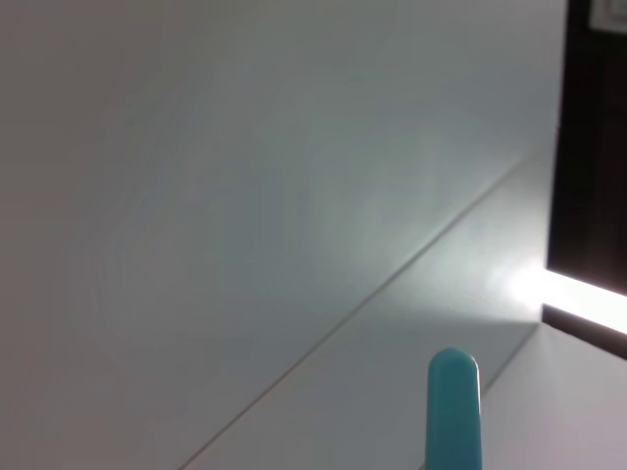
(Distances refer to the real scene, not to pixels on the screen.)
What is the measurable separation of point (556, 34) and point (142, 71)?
56.1 centimetres

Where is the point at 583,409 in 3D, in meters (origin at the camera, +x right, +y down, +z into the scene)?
(0.429, 0.268, 0.937)

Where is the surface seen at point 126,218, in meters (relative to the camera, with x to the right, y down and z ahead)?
(-0.117, -0.012, 0.390)

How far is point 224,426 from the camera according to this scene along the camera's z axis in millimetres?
535

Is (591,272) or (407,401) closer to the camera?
(407,401)

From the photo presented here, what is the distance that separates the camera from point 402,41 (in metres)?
0.53

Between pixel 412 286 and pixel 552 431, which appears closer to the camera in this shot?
pixel 412 286

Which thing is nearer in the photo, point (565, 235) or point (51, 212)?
point (51, 212)

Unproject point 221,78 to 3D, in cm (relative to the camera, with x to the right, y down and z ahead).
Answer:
(-5.7, -10.8, 40.5)

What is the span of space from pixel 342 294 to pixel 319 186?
0.436 ft

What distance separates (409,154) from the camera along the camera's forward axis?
1.947 ft

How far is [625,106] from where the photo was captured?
1935 millimetres

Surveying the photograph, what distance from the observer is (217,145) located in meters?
0.42

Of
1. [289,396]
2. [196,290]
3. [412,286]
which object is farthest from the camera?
[412,286]

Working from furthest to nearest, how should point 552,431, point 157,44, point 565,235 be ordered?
point 565,235 → point 552,431 → point 157,44

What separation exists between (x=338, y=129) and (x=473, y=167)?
0.25 meters

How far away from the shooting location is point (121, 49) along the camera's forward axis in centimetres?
34.9

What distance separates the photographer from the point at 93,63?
34.0cm

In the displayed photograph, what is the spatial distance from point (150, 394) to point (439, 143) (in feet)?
1.24

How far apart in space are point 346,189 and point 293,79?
12.7 cm

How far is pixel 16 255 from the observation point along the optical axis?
0.35 meters

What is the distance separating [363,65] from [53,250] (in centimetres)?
28.8

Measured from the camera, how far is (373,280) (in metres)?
0.63
